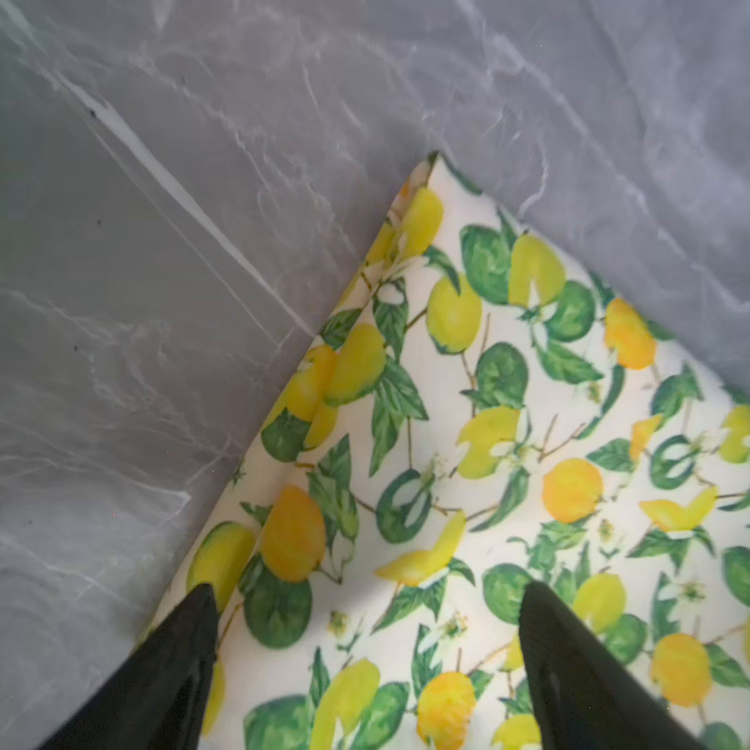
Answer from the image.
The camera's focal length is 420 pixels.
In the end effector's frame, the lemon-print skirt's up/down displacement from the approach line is 0.9 cm up.
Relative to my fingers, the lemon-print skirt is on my right.
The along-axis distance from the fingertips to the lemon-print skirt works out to 4.7 cm.
